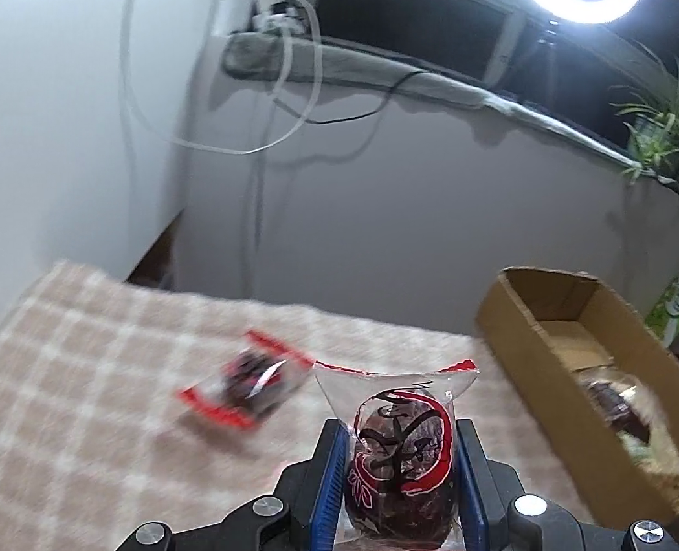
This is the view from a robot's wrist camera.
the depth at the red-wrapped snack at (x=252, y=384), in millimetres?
Roughly 217 millimetres

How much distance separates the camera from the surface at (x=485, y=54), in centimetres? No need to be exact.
Roughly 118 centimetres

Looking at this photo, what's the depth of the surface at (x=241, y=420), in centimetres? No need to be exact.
Roughly 20 centimetres

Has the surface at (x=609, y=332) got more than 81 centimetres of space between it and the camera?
No

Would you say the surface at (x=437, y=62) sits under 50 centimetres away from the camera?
No

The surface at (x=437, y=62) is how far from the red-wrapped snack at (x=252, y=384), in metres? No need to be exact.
Roughly 1.33 metres

